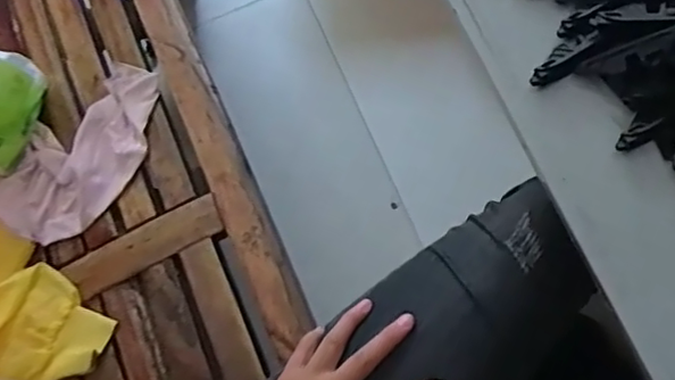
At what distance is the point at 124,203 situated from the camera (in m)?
0.816

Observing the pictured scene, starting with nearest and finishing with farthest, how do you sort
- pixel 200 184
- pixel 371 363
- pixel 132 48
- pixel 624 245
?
1. pixel 624 245
2. pixel 371 363
3. pixel 200 184
4. pixel 132 48

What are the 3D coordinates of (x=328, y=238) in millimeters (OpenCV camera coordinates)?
(-7, 74, 1063)

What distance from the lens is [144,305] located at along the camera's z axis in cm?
77.7

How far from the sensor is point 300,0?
120.0 centimetres

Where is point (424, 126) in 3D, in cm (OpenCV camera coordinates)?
(15.4, -11.1, 110.7)

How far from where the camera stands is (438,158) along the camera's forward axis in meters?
1.082

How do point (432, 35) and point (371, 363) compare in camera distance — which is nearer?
point (371, 363)

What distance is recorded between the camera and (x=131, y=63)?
0.885 meters

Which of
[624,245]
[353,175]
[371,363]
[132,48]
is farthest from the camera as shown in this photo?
[353,175]

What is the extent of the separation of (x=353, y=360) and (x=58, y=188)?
0.476m

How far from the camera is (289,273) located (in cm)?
74.9

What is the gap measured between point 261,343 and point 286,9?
680 mm

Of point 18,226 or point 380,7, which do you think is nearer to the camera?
point 18,226

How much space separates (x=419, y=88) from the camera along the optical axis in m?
1.121

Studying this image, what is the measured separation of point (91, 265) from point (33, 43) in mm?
318

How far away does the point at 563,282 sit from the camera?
0.531 m

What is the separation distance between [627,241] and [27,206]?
2.281ft

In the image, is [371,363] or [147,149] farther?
[147,149]

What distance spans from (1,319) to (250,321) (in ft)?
0.893

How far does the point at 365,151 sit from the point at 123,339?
1.587 feet

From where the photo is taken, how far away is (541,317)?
532 millimetres

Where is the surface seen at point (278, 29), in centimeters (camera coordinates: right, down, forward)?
(-10.2, -29.8, 119.9)
